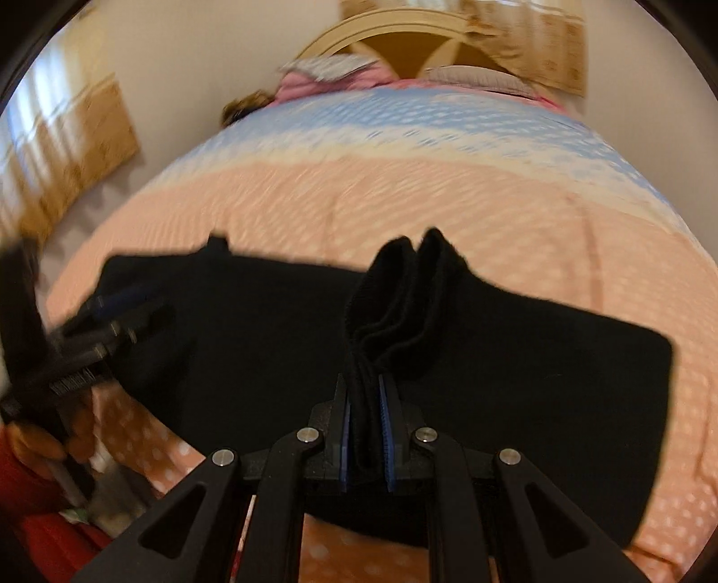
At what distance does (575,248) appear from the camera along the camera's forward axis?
0.751 feet

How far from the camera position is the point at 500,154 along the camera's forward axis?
1.371 feet

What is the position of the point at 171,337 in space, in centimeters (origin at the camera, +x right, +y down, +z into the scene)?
(-15.6, 2.4, 18.7)

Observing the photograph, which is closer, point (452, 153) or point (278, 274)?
point (278, 274)

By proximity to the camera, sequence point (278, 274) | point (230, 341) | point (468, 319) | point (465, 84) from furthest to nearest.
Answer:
point (465, 84), point (278, 274), point (230, 341), point (468, 319)

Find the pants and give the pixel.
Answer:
(404,287)

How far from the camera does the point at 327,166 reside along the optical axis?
438 mm

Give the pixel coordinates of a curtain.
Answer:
(67, 153)

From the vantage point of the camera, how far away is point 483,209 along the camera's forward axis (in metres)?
0.282

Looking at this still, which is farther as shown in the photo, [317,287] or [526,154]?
[526,154]

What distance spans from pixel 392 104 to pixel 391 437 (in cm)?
97.4

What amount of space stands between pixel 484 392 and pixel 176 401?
19.9 cm

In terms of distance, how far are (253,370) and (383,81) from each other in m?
1.518

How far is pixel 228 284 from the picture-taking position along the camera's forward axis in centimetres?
21.1

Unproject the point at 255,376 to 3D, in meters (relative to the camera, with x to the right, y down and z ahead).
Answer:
(-0.066, 0.042, 0.160)

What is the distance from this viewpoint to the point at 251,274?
8.43 inches

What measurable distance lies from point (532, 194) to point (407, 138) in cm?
29.9

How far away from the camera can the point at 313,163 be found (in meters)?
0.456

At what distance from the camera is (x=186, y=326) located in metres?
0.194
